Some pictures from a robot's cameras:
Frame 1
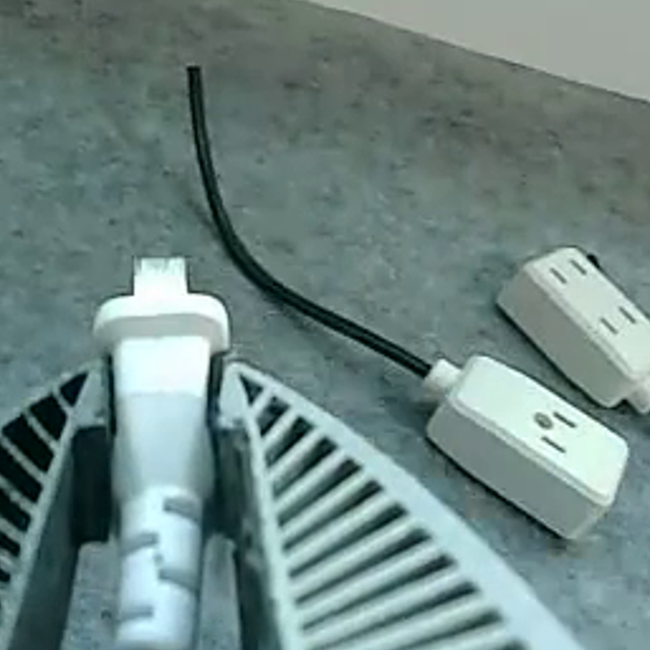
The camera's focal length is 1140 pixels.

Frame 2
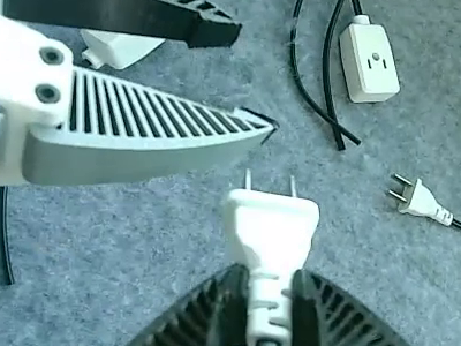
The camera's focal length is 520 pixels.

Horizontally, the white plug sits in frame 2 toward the right.
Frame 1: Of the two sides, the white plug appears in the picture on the right.
